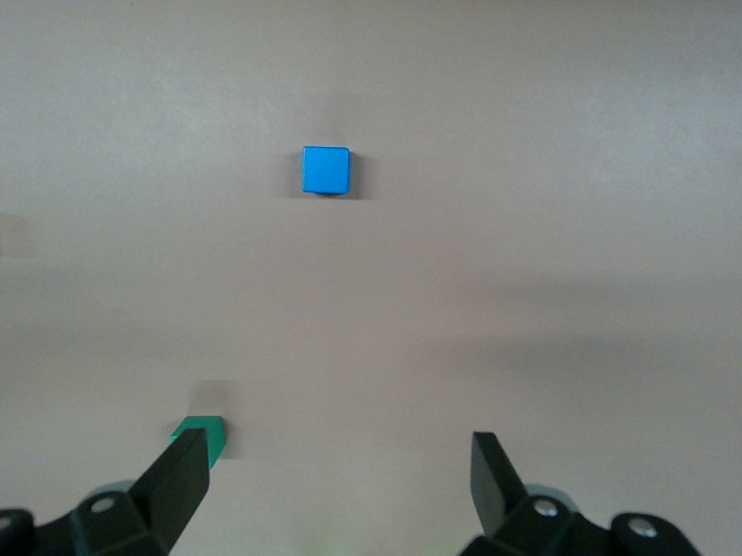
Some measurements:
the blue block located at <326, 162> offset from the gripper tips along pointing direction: 338 millimeters
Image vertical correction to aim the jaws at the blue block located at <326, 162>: up
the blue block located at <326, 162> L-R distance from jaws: left: 37 millimeters
